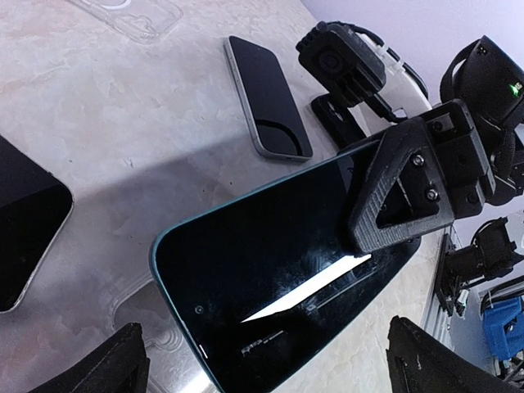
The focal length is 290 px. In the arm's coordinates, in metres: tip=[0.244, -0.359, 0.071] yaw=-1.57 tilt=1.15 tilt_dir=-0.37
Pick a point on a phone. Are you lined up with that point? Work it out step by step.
Phone: pixel (275, 126)
Where the gripper would land if lowered straight down: (266, 340)
Gap right in the picture ≈ 0.058 m
Gap up in the picture ≈ 0.183 m
Picture right, in the arm's axes = (cos(yaw), sin(yaw)) = (cos(-1.57), sin(-1.57)) = (0.001, -1.000)
Picture up, in the arm's axes = (-sin(yaw), cos(yaw)) = (1.000, 0.001)
Move = gap right * picture right + gap up * picture up = 0.058 * (0.001, -1.000) + 0.183 * (1.000, 0.001) = (0.183, -0.058) m
New position = tip + move = (0.244, -0.359) + (0.183, -0.058) = (0.427, -0.417) m
Length of the move = sqrt(0.183^2 + (-0.058)^2) = 0.192 m
Lined up (within 0.02 m)? 0.192 >= 0.02, so no
